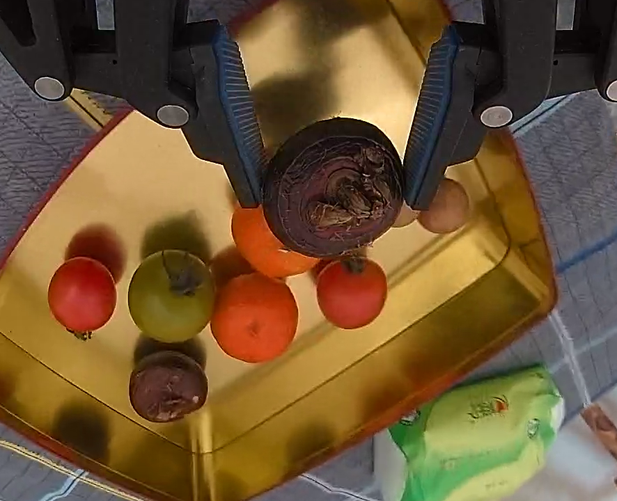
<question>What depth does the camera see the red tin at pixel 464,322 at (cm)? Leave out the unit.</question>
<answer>20.8</answer>
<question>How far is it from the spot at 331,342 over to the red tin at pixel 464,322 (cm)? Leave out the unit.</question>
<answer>7.2</answer>
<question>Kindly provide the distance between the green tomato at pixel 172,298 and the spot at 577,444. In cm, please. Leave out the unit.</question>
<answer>95.2</answer>
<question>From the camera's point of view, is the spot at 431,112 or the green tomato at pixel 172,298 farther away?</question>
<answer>green tomato at pixel 172,298</answer>
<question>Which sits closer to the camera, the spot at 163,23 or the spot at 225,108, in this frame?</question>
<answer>spot at 163,23</answer>
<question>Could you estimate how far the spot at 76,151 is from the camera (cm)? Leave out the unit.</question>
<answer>15.3</answer>
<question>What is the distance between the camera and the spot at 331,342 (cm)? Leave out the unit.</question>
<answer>22.9</answer>
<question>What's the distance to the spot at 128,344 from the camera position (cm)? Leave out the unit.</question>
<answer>20.3</answer>
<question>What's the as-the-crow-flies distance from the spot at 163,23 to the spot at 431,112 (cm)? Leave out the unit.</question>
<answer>5.6</answer>
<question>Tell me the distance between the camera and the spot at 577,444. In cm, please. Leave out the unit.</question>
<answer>73.5</answer>
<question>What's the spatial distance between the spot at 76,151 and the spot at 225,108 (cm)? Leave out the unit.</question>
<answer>10.3</answer>
